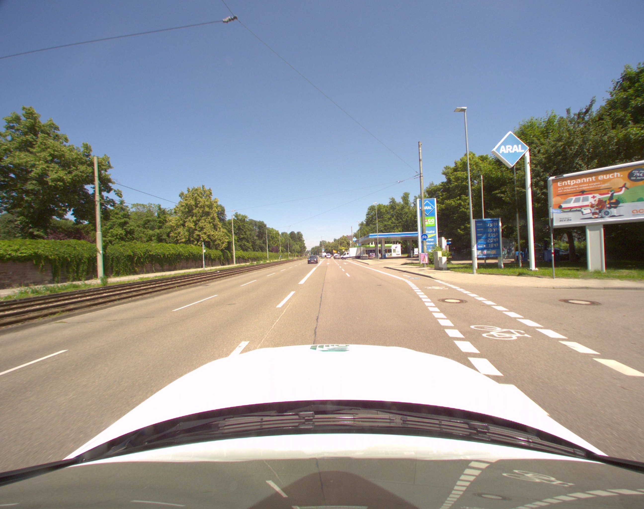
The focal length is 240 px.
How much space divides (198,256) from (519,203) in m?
39.1

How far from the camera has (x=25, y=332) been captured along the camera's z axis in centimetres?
539

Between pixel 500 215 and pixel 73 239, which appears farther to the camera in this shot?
pixel 73 239

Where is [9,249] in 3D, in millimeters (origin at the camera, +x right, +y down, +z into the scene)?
(-19566, -209, 14866)

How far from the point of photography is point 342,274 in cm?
1867

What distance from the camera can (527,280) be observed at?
11.5 meters

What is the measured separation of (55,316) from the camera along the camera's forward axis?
6.91 metres

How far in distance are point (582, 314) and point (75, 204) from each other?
104 ft

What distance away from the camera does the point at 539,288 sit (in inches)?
389

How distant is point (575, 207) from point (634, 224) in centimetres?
373

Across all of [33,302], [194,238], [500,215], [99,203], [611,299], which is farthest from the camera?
[194,238]

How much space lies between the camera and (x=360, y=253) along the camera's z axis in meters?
71.8

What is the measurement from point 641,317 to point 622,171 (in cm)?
1141

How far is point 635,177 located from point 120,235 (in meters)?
60.1

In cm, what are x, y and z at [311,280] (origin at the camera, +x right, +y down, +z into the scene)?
(-90, 160, 1442)

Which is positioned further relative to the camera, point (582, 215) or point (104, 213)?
point (104, 213)

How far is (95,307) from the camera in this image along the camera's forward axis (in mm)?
8132

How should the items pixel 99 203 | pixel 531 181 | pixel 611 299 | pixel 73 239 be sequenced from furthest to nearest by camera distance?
pixel 99 203
pixel 73 239
pixel 531 181
pixel 611 299

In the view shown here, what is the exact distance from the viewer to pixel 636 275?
430 inches

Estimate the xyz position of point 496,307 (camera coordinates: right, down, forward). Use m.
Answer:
(4.59, 1.44, 6.50)

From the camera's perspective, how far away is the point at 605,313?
5759 mm

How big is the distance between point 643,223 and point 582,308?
510 inches
